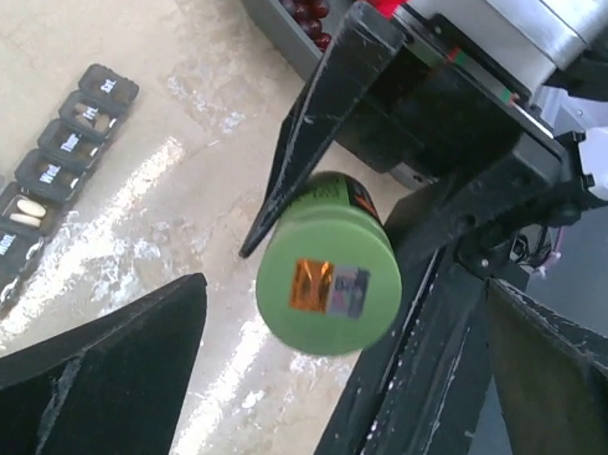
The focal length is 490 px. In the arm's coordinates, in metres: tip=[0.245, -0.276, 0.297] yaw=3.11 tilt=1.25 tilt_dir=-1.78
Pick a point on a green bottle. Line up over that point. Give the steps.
Green bottle: at (328, 277)
Where the gripper would land: (321, 294)
Error right in the picture ≈ 0.002 m
Error up in the picture ≈ 0.005 m
Picture right, in the arm's axes = (cos(yaw), sin(yaw)) = (cos(3.11), sin(3.11)) = (-1.000, 0.032)
Picture up, in the arm's axes = (-sin(yaw), cos(yaw)) = (-0.032, -1.000)
Move = error right × picture right + error up × picture up = 0.002 × (-1.000, 0.032) + 0.005 × (-0.032, -1.000) = (-0.002, -0.005) m
Target = tip + move = (0.245, -0.276) + (-0.002, -0.005) = (0.243, -0.281) m
Length of the move = √((-0.002)² + (-0.005)²) = 0.005 m
Already lined up (within 0.02 m)? 0.005 < 0.02, so yes
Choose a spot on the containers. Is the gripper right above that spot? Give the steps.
Containers: at (51, 187)
Where the gripper would land: (321, 294)
Error right in the picture ≈ -0.106 m
Error up in the picture ≈ 0.106 m
Picture right, in the arm's axes = (cos(yaw), sin(yaw)) = (cos(3.11), sin(3.11)) = (-1.000, 0.032)
Picture up, in the arm's axes = (-sin(yaw), cos(yaw)) = (-0.032, -1.000)
Move = error right × picture right + error up × picture up = -0.106 × (-1.000, 0.032) + 0.106 × (-0.032, -1.000) = (0.103, -0.109) m
Target = tip + move = (0.245, -0.276) + (0.103, -0.109) = (0.348, -0.385) m
Length of the move = √(0.103² + (-0.109)²) = 0.150 m
Lined up (within 0.02 m)? 0.150 ≥ 0.02, so no
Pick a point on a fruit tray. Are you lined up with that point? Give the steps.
Fruit tray: at (289, 30)
Where the gripper would land: (321, 294)
Error right in the picture ≈ 0.051 m (measured in the arm's xy plane; from this camera angle, the point appears left of the landing spot)
Error up in the picture ≈ 0.289 m
Picture right, in the arm's axes = (cos(yaw), sin(yaw)) = (cos(3.11), sin(3.11)) = (-1.000, 0.032)
Picture up, in the arm's axes = (-sin(yaw), cos(yaw)) = (-0.032, -1.000)
Move = error right × picture right + error up × picture up = 0.051 × (-1.000, 0.032) + 0.289 × (-0.032, -1.000) = (-0.060, -0.287) m
Target = tip + move = (0.245, -0.276) + (-0.060, -0.287) = (0.185, -0.563) m
Length of the move = √((-0.060)² + (-0.287)²) = 0.293 m
Lined up (within 0.02 m)? 0.293 ≥ 0.02, so no
